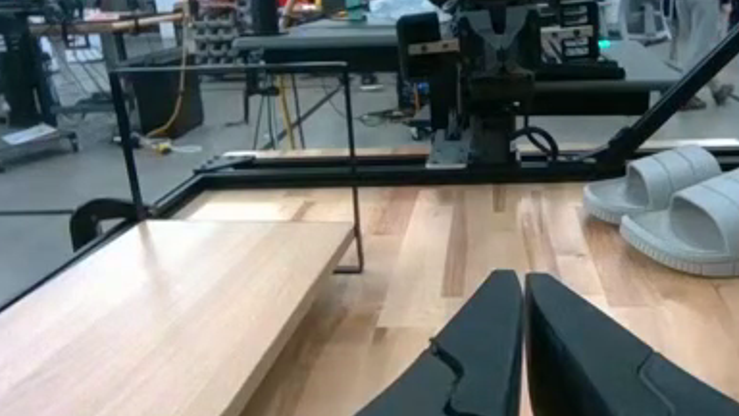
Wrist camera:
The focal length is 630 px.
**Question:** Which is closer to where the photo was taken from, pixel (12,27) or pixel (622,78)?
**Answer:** pixel (622,78)

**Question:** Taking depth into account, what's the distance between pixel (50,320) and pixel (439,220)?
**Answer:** 267 mm

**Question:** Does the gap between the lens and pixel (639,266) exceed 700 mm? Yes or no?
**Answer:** no

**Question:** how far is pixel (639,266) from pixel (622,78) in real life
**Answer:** 389 mm

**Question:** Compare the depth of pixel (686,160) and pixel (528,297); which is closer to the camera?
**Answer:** pixel (528,297)

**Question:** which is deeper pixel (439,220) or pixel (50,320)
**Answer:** pixel (439,220)

